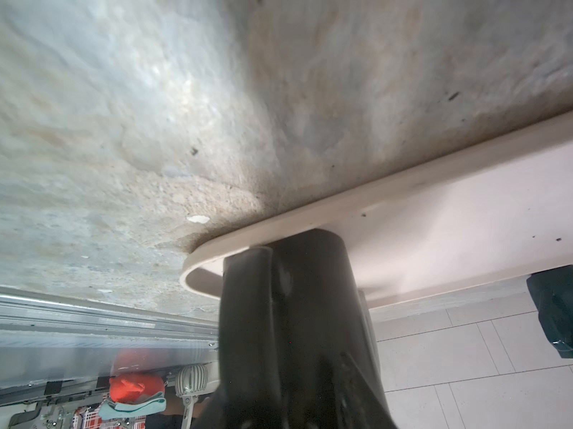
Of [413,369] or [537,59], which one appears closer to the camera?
[537,59]

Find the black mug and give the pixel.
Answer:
(306,296)

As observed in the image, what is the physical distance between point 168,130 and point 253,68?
30mm

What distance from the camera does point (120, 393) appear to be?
24.27 inches

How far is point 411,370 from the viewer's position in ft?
2.14

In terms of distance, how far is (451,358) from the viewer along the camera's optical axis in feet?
2.07

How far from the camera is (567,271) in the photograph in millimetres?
334

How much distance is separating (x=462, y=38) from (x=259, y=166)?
65 millimetres

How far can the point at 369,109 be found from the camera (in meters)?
0.07

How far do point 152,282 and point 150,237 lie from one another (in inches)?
2.49

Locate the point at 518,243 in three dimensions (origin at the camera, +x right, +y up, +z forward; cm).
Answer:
(20.8, -2.5, 20.7)

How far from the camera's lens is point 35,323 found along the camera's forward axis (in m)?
0.19

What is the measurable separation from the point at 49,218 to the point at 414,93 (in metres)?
0.14

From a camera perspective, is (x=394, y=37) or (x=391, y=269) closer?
(x=394, y=37)

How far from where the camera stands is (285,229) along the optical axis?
0.10 meters

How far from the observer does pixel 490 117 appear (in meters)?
0.08

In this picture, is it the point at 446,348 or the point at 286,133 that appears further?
the point at 446,348

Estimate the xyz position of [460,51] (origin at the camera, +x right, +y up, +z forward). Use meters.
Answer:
(0.046, 0.040, 0.064)
